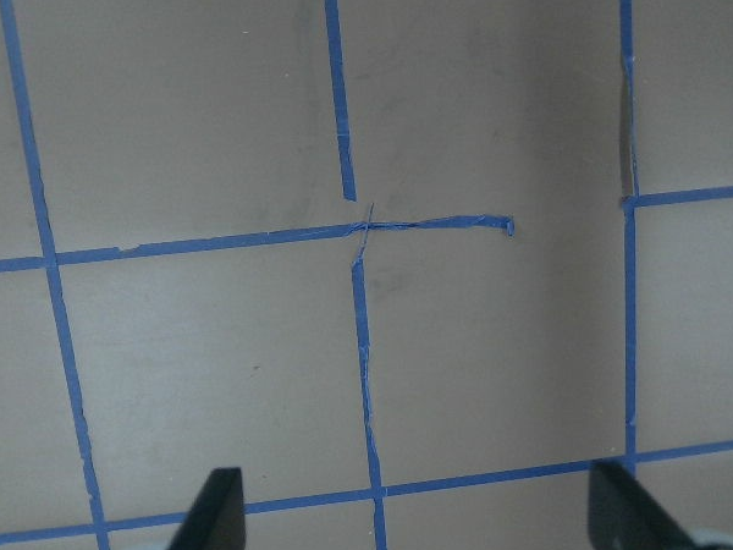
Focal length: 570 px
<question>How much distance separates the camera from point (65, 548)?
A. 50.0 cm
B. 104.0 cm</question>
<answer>A</answer>
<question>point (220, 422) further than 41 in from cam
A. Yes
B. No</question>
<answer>B</answer>
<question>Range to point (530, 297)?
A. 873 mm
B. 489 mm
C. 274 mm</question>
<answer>B</answer>
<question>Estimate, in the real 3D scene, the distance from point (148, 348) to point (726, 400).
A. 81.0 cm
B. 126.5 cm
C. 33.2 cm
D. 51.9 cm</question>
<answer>D</answer>
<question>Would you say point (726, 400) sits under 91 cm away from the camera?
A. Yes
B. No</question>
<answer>A</answer>
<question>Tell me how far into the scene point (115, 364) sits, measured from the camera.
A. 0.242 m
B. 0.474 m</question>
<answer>B</answer>
